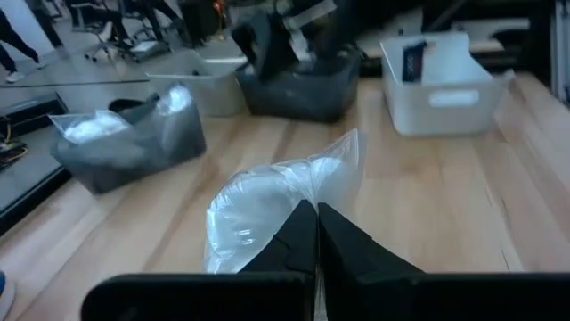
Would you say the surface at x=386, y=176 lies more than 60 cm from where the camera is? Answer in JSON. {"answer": false}
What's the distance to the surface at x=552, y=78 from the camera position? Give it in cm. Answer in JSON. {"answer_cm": 44}
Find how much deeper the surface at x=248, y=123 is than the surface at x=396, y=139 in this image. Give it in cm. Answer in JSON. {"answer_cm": 10}
